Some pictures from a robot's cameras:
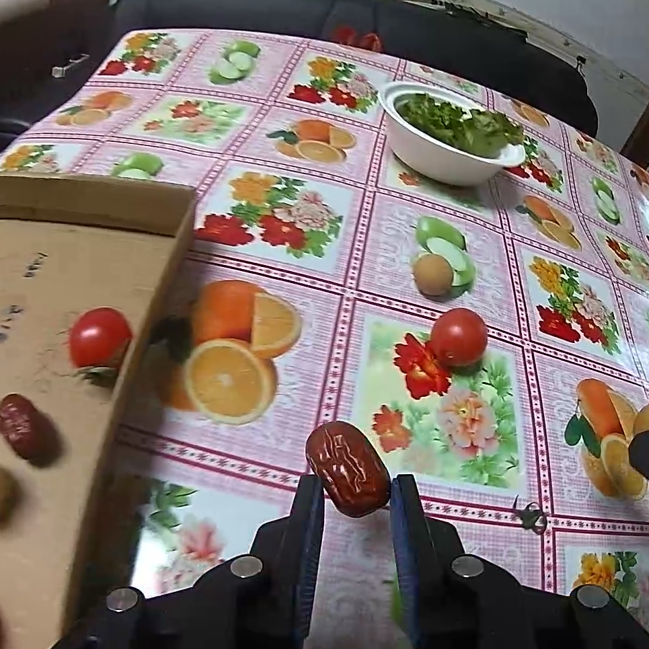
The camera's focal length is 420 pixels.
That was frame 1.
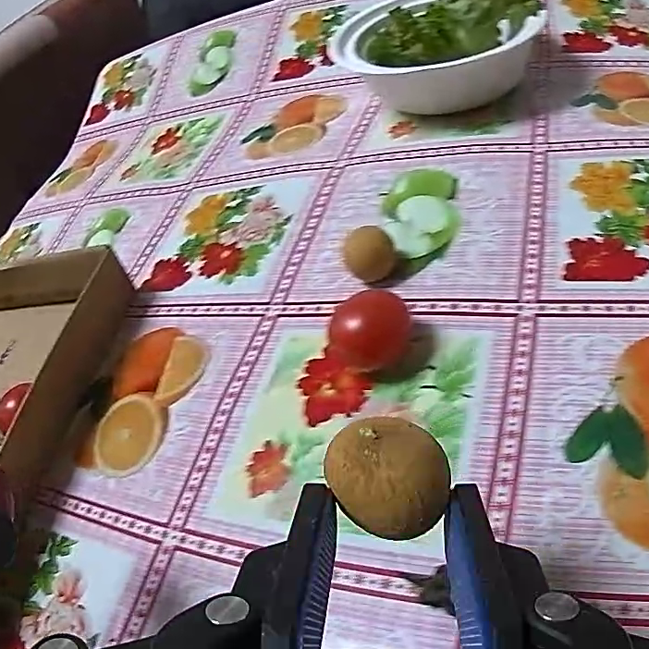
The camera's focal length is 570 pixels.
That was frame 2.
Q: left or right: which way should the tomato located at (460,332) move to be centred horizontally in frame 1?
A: left
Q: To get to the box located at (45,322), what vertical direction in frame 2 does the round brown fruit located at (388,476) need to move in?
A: up
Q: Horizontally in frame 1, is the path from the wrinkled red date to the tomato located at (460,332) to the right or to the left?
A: right
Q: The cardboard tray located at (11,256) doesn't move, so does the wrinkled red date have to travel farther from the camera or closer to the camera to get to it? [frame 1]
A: farther
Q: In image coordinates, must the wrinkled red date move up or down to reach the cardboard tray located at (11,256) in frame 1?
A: up
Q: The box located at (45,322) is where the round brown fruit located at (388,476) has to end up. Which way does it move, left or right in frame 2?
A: left
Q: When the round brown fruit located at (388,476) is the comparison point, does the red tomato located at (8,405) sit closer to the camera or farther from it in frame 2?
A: farther
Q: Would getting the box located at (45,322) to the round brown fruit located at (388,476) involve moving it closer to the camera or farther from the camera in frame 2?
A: closer
